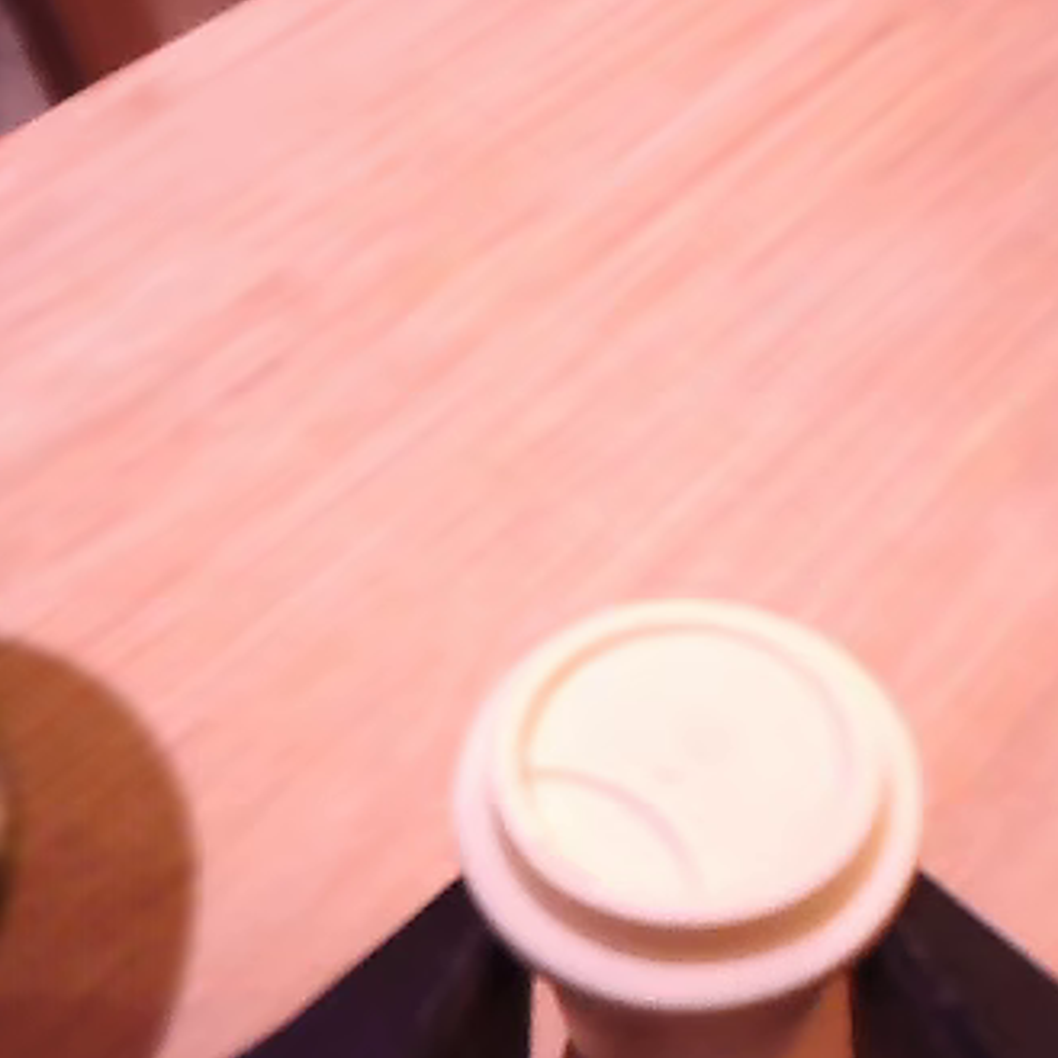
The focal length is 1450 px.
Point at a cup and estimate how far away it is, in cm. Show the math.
Location: (689, 786)
Edge pixels: (521, 661), (833, 973)
Span in the image = sqrt((833 - 521)**2 + (973 - 661)**2) = 441 px
Actual span ~ 2.9 cm
Distance from the camera = focal length * actual span / span in the image = 1450 * 2.9 / 441 = 9.5 cm
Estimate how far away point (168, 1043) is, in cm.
15.0
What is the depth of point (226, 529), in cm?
19.0
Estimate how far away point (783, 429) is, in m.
0.200
